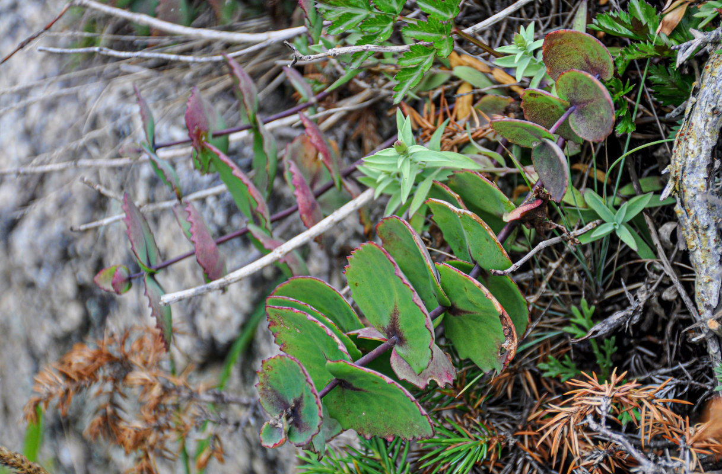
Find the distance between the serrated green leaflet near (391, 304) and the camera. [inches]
I'd say 7.5 inches.
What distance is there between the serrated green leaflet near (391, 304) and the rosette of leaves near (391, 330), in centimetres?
Close to 0.9 centimetres.
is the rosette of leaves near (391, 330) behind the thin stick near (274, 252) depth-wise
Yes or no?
No.
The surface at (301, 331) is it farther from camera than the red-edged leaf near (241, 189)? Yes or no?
No.
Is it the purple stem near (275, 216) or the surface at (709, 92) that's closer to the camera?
the surface at (709, 92)
